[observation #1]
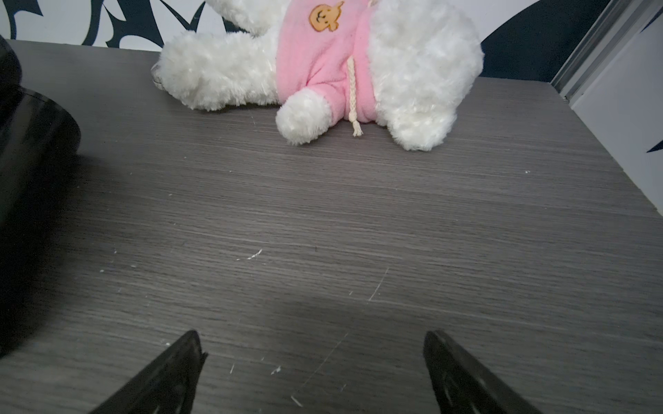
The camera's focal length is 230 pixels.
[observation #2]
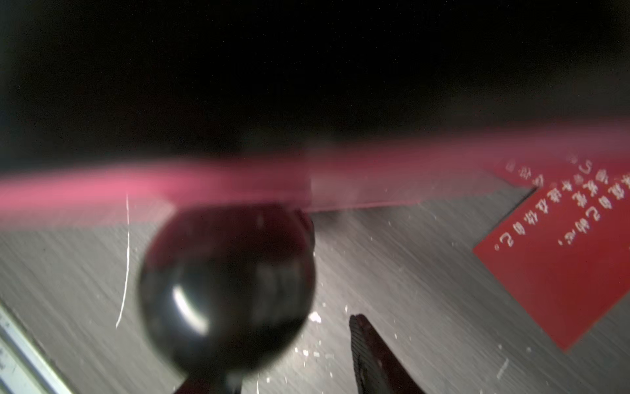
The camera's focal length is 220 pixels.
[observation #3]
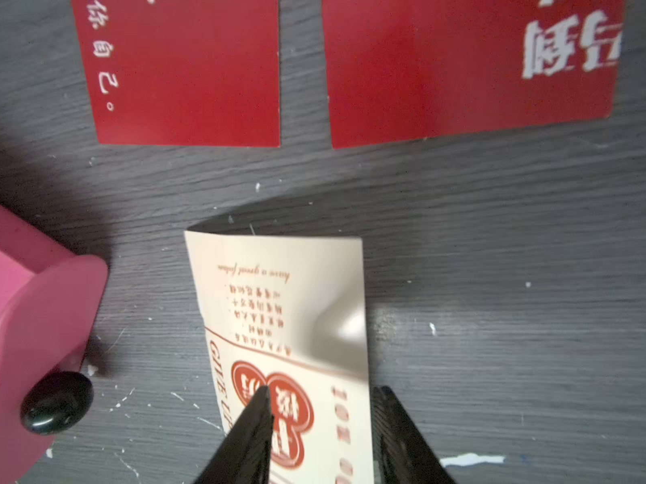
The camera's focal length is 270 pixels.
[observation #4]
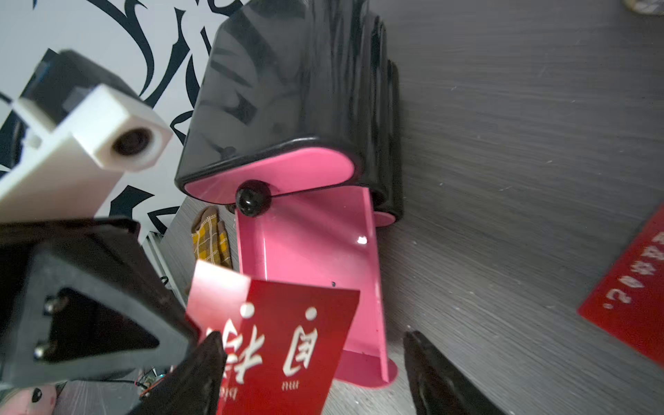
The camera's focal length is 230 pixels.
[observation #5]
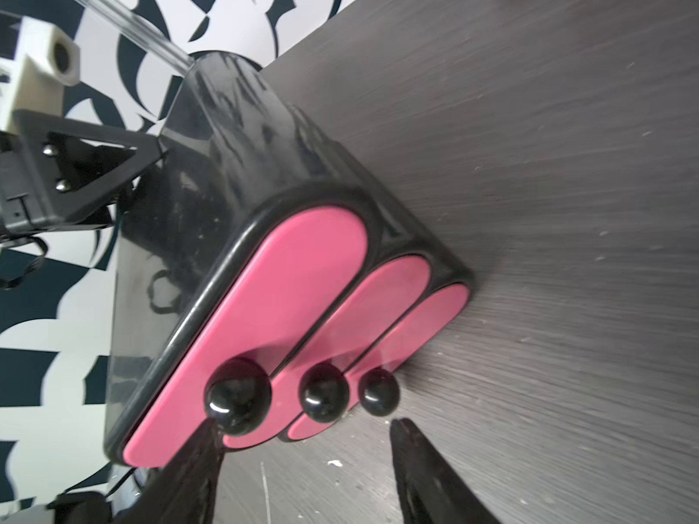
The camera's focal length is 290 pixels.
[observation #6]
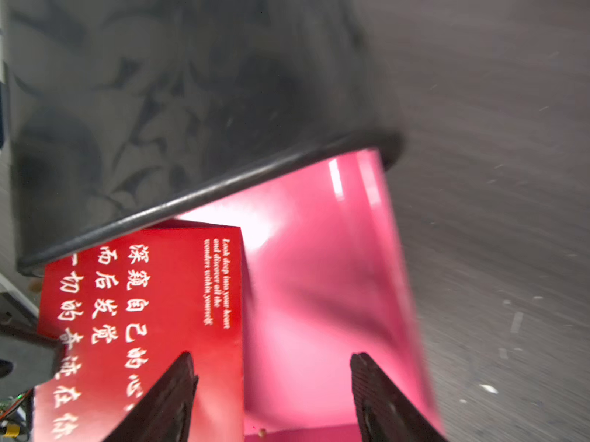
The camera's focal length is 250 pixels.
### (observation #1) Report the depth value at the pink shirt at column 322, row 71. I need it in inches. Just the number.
8.6

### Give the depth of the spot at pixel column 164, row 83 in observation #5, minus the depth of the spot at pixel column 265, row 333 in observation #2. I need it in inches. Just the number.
22.1

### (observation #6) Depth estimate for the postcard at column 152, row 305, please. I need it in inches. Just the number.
5.3

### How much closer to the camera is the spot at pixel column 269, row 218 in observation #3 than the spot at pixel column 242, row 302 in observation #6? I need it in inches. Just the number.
1.2

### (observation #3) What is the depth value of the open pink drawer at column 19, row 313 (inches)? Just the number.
4.9

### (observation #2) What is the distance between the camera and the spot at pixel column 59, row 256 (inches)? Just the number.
8.1

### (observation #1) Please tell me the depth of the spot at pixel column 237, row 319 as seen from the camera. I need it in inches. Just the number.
5.8

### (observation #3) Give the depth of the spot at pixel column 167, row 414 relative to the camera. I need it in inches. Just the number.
7.0

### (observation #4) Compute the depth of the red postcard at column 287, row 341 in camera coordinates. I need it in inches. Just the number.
5.0

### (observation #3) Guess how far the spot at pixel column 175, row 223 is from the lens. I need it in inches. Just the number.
5.4

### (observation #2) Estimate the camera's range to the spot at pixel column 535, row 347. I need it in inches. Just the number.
6.8

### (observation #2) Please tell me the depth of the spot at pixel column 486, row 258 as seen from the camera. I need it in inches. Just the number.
7.0

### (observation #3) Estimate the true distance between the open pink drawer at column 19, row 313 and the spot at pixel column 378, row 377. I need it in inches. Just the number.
6.6

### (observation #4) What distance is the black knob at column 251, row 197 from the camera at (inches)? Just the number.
7.1

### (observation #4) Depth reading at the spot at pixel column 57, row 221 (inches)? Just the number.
5.0

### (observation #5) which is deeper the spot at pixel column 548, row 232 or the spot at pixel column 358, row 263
spot at pixel column 548, row 232

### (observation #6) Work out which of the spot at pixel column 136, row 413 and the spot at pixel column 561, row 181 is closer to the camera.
spot at pixel column 136, row 413

